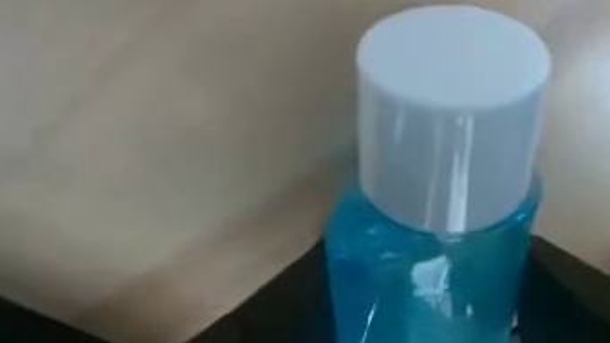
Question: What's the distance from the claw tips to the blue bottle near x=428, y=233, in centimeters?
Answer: About 3.4 centimeters

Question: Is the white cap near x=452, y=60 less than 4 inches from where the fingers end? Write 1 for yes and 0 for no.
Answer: 1

